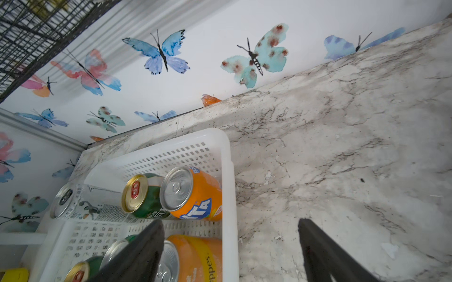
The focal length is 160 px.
Q: For the green can at pixel column 140, row 200, what's the left/right correction for the gripper? I need it in inches. Round it.
A: 5 to the left
Q: Please estimate how far the green can at pixel column 140, row 200 lies ahead of the gripper tips along its pointing axis. I need it in inches. Round it.
A: 4
